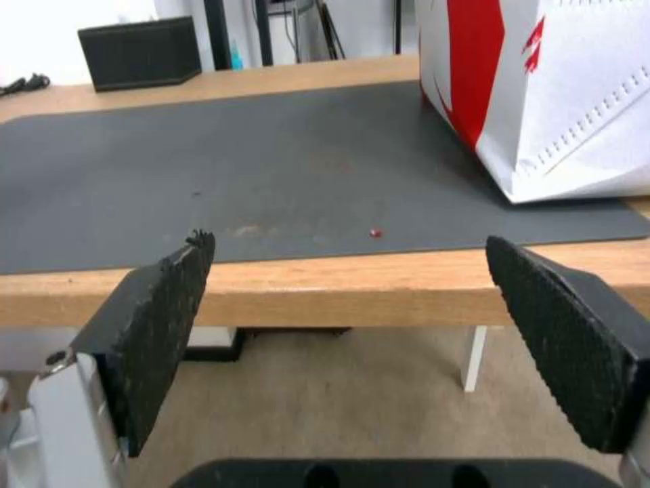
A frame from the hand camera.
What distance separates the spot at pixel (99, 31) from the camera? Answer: 684 millimeters
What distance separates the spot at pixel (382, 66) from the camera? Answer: 659 millimeters
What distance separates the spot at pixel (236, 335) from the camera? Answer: 1210 millimeters
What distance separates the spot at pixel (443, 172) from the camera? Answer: 295 millimeters
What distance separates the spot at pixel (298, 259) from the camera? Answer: 229 millimeters
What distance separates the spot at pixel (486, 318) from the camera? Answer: 213 millimeters
